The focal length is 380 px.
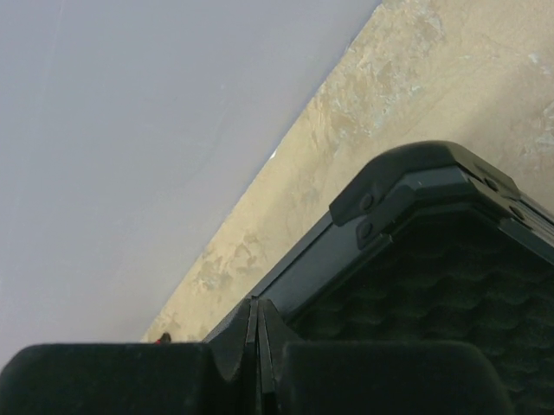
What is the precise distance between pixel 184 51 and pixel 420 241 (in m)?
0.220

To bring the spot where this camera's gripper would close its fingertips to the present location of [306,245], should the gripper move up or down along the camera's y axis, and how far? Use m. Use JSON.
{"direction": "up", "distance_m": 0.022}

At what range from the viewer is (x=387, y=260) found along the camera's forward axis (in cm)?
13.9

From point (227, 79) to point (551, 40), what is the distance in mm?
231

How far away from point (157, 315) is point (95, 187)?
1.151 ft

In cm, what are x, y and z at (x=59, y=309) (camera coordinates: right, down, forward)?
(-27.2, 12.8, 45.5)

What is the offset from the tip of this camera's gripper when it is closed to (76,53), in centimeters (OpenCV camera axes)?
(-11.8, -13.5, 8.4)

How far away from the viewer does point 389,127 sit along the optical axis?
13.03 inches

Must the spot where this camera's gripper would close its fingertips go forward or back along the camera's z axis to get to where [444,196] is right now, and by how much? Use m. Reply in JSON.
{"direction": "back", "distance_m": 0.038}

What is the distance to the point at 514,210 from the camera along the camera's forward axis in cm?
11.4

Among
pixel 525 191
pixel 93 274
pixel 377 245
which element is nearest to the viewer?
pixel 377 245

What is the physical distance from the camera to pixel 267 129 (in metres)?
0.389

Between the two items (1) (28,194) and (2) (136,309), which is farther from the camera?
(2) (136,309)

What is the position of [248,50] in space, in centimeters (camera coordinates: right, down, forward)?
(-2.3, -12.5, 30.0)

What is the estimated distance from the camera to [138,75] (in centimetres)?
26.6

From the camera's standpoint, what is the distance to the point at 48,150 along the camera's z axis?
0.274m

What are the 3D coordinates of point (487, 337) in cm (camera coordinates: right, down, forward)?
(9.6, 6.0, 17.3)

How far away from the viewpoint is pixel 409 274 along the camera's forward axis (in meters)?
0.147

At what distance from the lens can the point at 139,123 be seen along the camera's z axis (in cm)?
29.8

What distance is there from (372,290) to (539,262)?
0.060 metres

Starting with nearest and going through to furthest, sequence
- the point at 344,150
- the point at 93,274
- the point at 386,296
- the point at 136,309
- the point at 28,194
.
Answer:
the point at 386,296 → the point at 28,194 → the point at 344,150 → the point at 93,274 → the point at 136,309

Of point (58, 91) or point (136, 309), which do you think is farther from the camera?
point (136, 309)

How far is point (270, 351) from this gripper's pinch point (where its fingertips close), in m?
0.061

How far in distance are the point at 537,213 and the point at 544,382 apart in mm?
117

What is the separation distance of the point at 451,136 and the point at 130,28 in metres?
0.245

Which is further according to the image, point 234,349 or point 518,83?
point 518,83

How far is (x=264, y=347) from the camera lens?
0.290 ft
